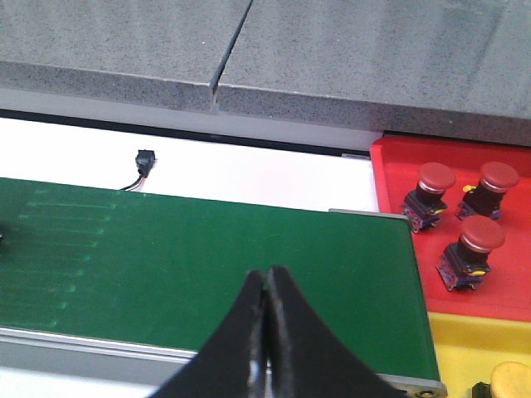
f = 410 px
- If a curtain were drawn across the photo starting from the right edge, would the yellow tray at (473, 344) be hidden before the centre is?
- yes
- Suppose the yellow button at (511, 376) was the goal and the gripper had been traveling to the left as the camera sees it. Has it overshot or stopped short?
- overshot
